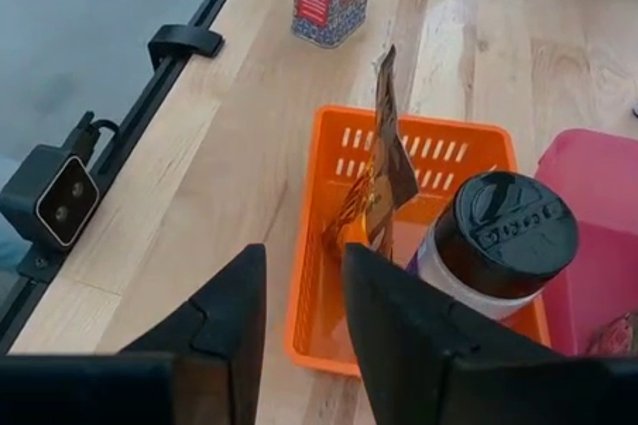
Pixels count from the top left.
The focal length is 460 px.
[INFO] left or right from the gripper to the orange basket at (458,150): right
[INFO] the orange basket forward offset from the gripper tips along the approach axis: 16.6 cm
[INFO] measured fingertip distance to the black-lidded jar at (498,246): 8.1 cm
[INFO] forward TCP travel left to the brown taco seasoning packet at (386,187): 7.3 cm
